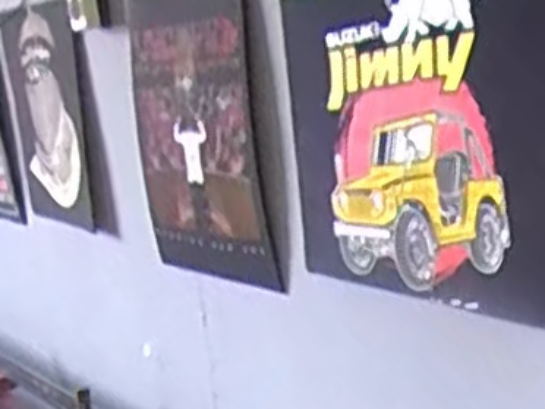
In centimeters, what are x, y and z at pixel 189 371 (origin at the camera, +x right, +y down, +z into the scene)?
(-12.2, 24.5, 142.4)

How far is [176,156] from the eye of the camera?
4.139 ft

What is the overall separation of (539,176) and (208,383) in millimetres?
712

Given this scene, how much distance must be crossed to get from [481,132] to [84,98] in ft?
2.56

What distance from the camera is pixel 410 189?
948 mm

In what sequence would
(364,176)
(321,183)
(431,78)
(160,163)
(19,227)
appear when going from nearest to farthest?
(431,78)
(364,176)
(321,183)
(160,163)
(19,227)

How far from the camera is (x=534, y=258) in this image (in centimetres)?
84.1

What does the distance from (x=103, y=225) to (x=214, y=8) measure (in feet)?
1.77

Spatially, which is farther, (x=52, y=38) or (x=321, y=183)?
(x=52, y=38)

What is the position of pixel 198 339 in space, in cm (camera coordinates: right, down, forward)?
(-10.7, 19.5, 140.1)

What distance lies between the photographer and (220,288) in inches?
51.57

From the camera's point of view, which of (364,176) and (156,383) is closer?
(364,176)

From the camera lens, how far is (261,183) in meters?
1.16

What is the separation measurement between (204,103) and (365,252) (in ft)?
0.99

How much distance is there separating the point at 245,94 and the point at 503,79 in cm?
38.6

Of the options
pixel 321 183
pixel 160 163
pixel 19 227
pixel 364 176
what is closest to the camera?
pixel 364 176

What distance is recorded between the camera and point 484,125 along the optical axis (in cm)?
86.3

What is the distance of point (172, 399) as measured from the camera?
1.47 metres

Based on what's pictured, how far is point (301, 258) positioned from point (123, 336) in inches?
18.49

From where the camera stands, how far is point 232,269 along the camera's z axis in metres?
1.28

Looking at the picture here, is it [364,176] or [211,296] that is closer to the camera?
[364,176]

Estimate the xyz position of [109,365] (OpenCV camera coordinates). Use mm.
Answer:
(-265, 261, 1574)

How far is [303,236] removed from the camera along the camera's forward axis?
113.2 cm
